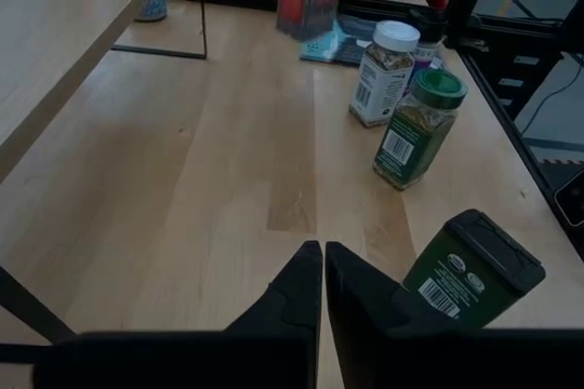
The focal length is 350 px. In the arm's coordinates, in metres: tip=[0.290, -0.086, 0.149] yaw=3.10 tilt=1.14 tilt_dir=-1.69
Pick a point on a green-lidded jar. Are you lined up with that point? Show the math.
Green-lidded jar: pixel (425, 113)
Where the gripper would land if lowered vertically: below the picture
Offset right in the picture ≈ 0.110 m
Offset up in the picture ≈ 0.191 m
Picture right, in the arm's axes = (cos(yaw), sin(yaw)) = (cos(3.10), sin(3.10)) = (-0.999, 0.042)
Picture up, in the arm's axes = (-sin(yaw), cos(yaw)) = (-0.042, -0.999)
Move = offset right · picture right + offset up · picture up = 0.110 · (-0.999, 0.042) + 0.191 · (-0.042, -0.999) = (-0.118, -0.186) m
Goal = tip + move = (0.290, -0.086) + (-0.118, -0.186) = (0.172, -0.272) m
Distance to move = √((-0.118)² + (-0.186)²) = 0.220 m
Lined up (within 0.02 m)? 0.220 ≥ 0.02, so no
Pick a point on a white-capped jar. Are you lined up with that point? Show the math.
White-capped jar: pixel (387, 64)
Where the gripper would land if lowered vertically: below the picture
Offset right in the picture ≈ 0.096 m
Offset up in the picture ≈ 0.285 m
Picture right, in the arm's axes = (cos(yaw), sin(yaw)) = (cos(3.10), sin(3.10)) = (-0.999, 0.042)
Picture up, in the arm's axes = (-sin(yaw), cos(yaw)) = (-0.042, -0.999)
Move = offset right · picture right + offset up · picture up = 0.096 · (-0.999, 0.042) + 0.285 · (-0.042, -0.999) = (-0.108, -0.281) m
Goal = tip + move = (0.290, -0.086) + (-0.108, -0.281) = (0.182, -0.367) m
Distance to move = √((-0.108)² + (-0.281)²) = 0.301 m
Lined up (within 0.02 m)? 0.301 ≥ 0.02, so no
